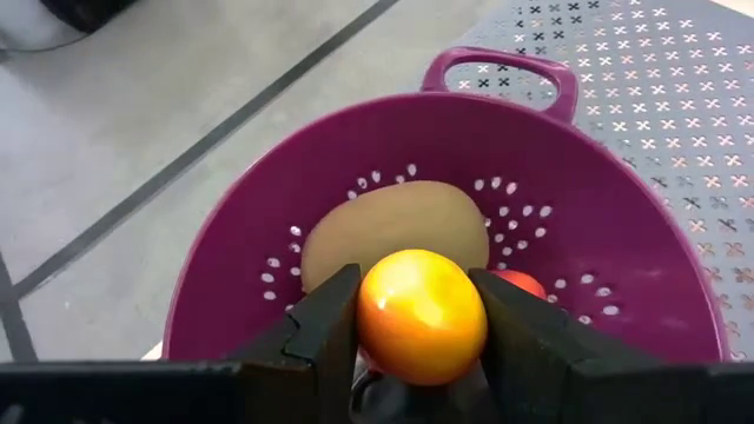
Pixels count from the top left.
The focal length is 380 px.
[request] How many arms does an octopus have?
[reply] Eight arms.
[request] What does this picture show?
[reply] A black gripper holds a shiny orange-yellow round object over a purple colander that has a tan oval item and something red inside it.
[request] Say the depth of the object near <395, 230>. Reply in plain English.
[reply] Depth: 12.9 cm.
[request] Not the length, the width: how wide is the small orange fruit near <421, 317>? Reply in plain English.
[reply] About 2.7 cm.
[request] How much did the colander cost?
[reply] The photo can't tell me that.
